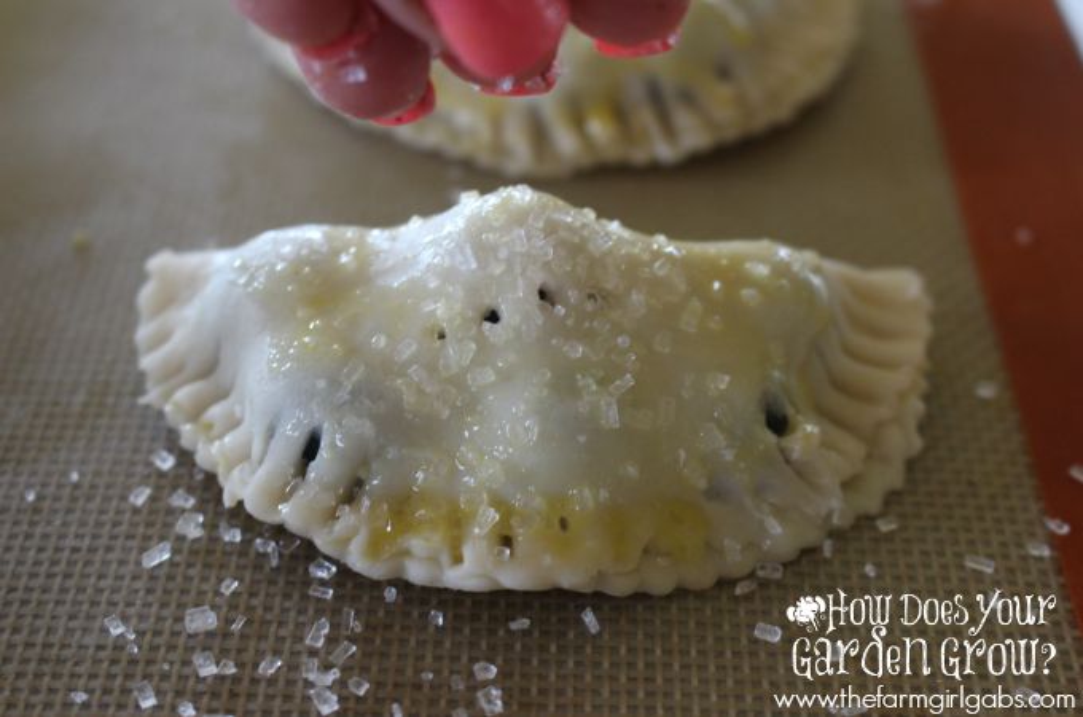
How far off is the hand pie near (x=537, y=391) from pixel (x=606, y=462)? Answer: 1.4 cm
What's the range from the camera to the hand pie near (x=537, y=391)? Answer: 22.5 cm
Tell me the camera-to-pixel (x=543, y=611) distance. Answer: 23.0 cm
